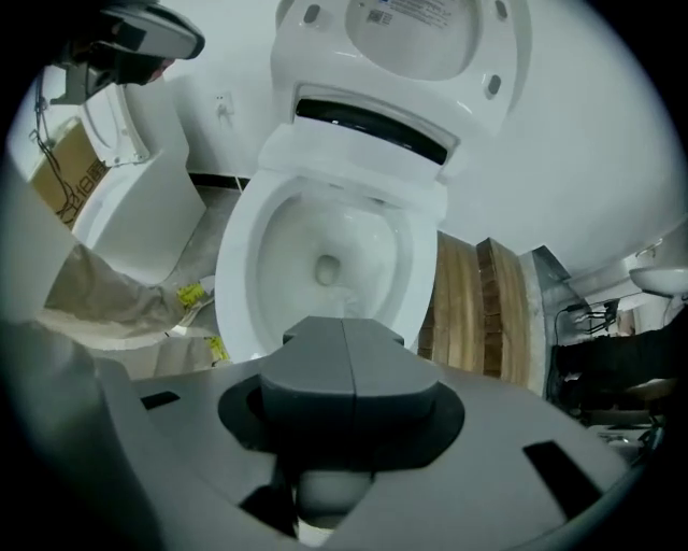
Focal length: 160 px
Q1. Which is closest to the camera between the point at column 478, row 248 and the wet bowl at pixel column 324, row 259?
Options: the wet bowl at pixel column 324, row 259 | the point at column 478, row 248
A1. the wet bowl at pixel column 324, row 259

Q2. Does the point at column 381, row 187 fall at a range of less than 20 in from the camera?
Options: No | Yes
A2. Yes

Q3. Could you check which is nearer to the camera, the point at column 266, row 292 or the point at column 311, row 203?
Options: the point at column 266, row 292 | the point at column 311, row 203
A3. the point at column 266, row 292

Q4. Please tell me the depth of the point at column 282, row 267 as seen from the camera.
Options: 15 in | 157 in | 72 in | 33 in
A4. 15 in

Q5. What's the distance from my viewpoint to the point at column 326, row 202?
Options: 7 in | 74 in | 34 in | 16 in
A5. 16 in

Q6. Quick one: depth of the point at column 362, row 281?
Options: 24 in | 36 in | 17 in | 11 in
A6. 17 in

